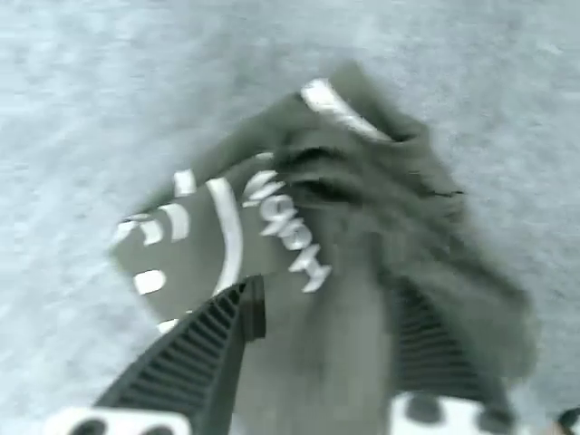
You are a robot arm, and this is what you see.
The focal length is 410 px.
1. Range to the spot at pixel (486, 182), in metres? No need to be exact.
About 0.22 metres
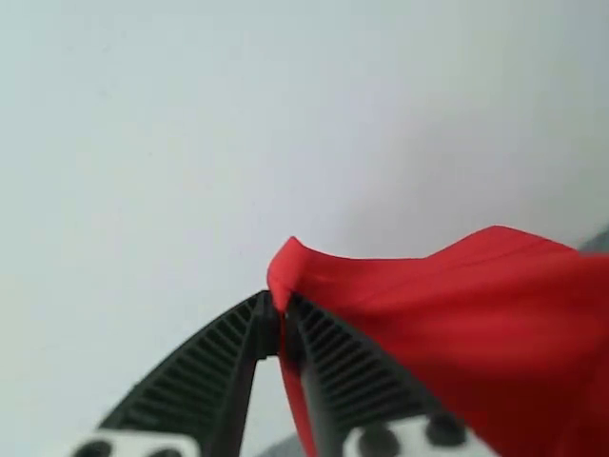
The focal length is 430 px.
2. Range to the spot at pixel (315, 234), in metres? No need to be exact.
About 0.29 metres
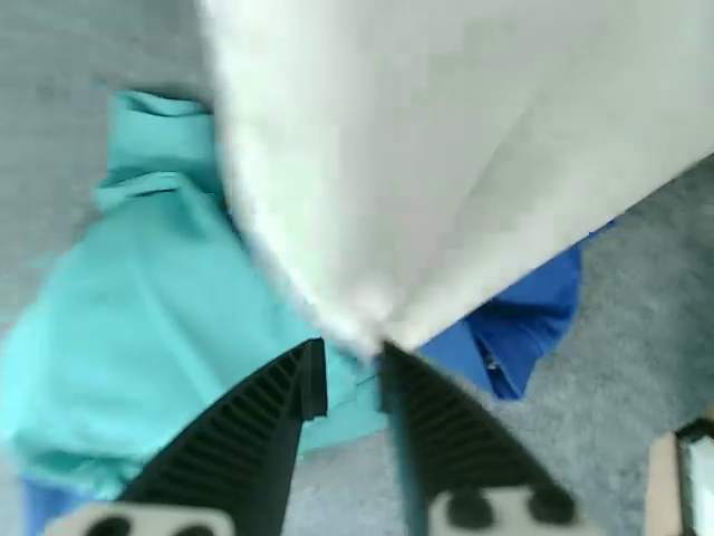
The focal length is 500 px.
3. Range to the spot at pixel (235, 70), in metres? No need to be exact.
About 0.21 metres
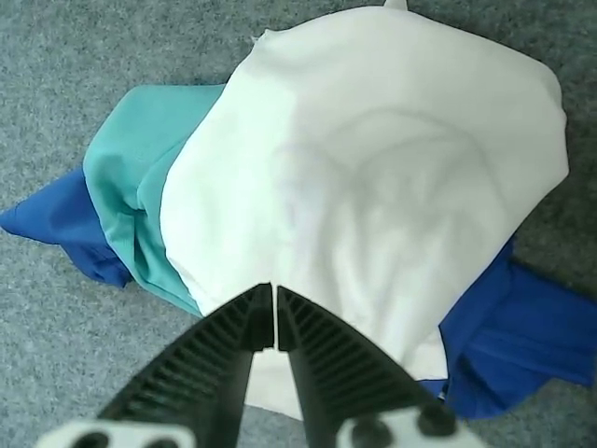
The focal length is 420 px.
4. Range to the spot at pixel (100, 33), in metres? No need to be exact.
About 0.29 metres
